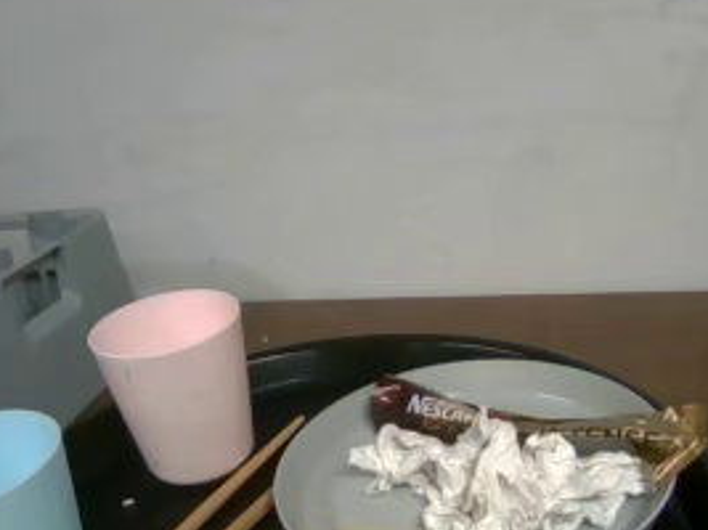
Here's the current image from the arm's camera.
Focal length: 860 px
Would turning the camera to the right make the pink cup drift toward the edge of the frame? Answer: Yes
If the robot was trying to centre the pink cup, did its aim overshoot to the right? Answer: Yes
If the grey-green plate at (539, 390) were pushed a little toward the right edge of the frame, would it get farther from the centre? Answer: Yes
